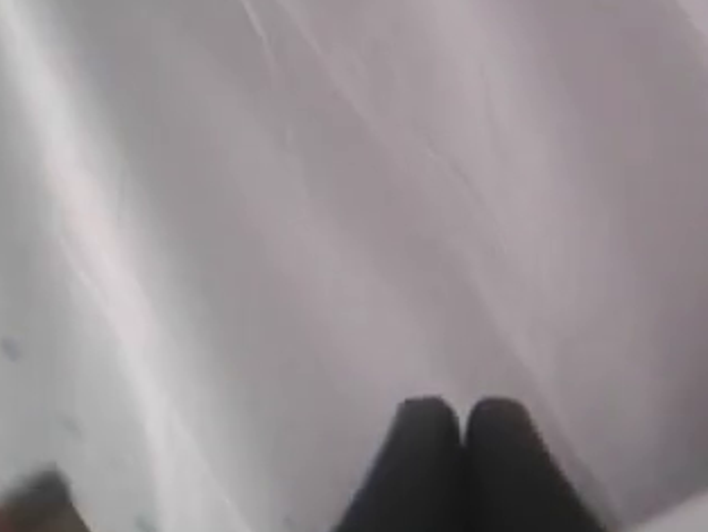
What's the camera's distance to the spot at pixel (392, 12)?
78.3 cm
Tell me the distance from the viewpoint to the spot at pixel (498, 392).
83.4 cm
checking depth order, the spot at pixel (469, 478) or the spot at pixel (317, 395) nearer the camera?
the spot at pixel (469, 478)
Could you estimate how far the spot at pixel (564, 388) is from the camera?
83.1 cm
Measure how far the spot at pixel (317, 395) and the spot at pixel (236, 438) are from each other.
6.9 cm
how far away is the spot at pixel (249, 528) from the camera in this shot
86.8 cm
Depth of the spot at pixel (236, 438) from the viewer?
85.6 cm
